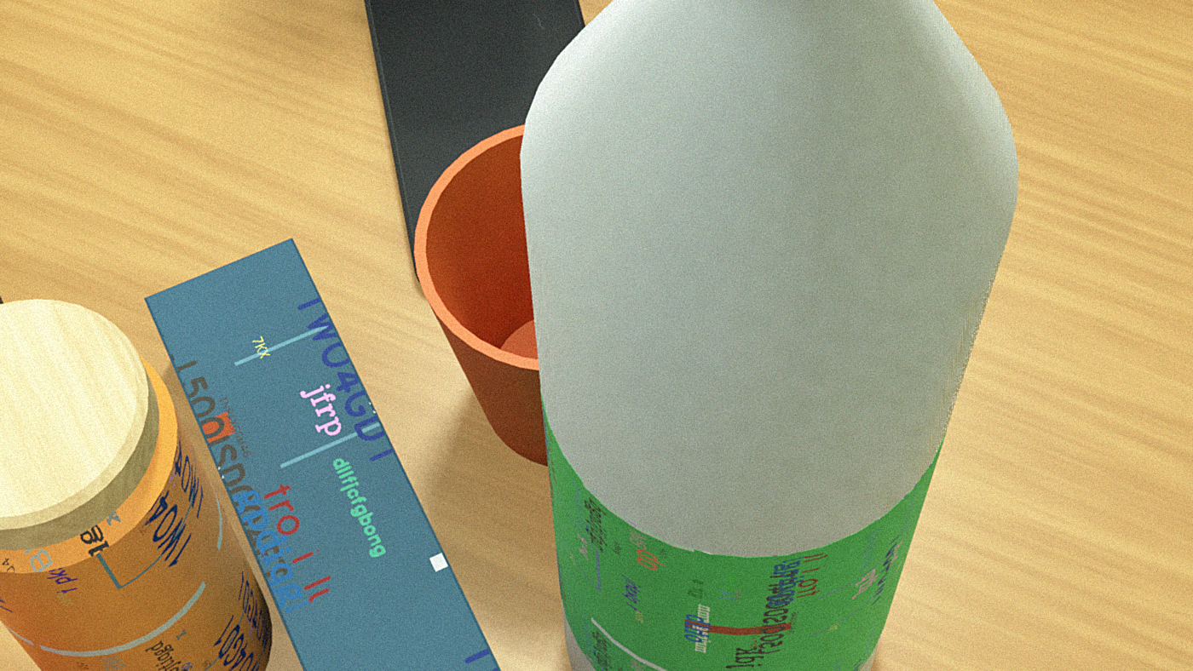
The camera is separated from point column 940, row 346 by 33 cm.
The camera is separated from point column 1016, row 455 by 56 cm.
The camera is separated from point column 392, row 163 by 62 cm.
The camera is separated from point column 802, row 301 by 31 cm.
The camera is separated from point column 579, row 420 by 37 cm.
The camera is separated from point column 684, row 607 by 41 cm.
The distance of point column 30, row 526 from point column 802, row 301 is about 18 cm.
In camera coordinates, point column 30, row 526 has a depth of 40 cm.
